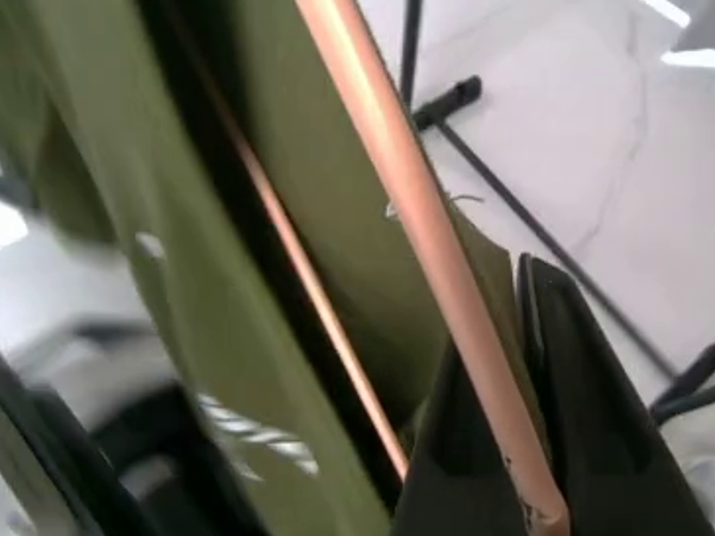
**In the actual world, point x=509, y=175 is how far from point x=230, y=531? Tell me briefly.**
approx 80.6 centimetres

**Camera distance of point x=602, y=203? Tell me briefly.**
Around 121.2 centimetres.

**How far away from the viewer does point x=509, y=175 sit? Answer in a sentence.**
It's about 123.6 centimetres away.

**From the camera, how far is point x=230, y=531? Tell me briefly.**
Close to 82.8 centimetres.

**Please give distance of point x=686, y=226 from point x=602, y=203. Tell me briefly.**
roughly 17.9 centimetres

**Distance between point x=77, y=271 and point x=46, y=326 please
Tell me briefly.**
Around 10.3 centimetres.

